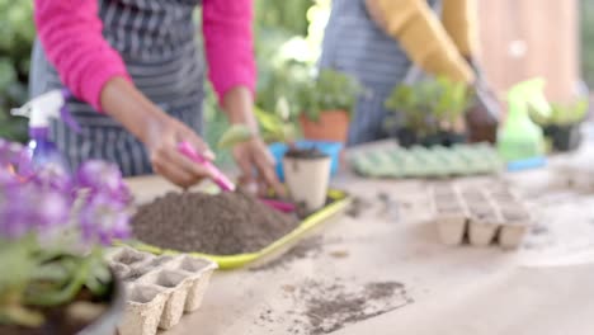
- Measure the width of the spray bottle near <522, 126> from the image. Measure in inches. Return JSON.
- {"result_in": 3.3}
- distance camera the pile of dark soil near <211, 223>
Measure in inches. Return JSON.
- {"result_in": 65.8}
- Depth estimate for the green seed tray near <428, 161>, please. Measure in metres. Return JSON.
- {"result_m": 2.227}
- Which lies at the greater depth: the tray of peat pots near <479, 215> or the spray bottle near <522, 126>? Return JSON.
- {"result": "spray bottle"}
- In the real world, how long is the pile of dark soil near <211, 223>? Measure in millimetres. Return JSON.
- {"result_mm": 260}
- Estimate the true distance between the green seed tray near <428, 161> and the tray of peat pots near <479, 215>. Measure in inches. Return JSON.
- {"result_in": 19.8}
